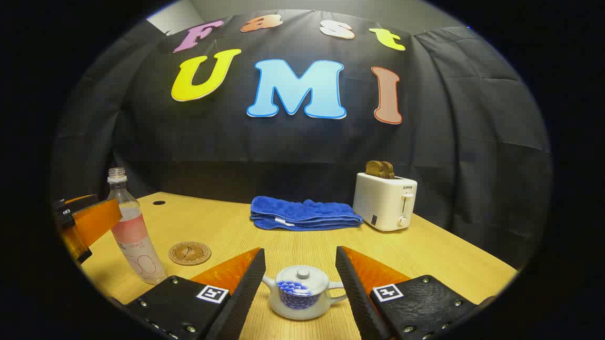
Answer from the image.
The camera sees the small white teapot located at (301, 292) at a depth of 11.6 centimeters.
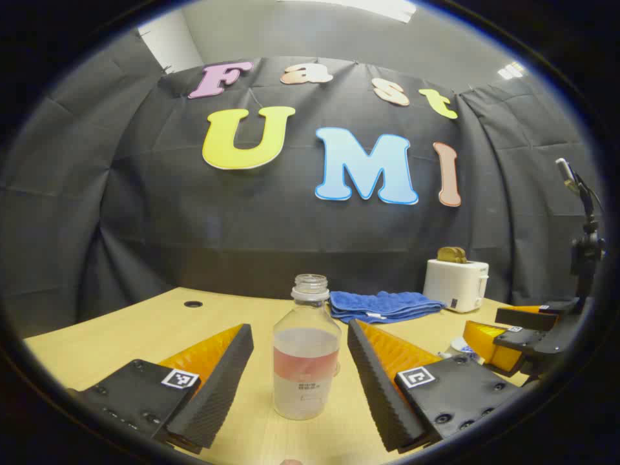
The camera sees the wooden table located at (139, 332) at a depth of 27.4 centimeters.
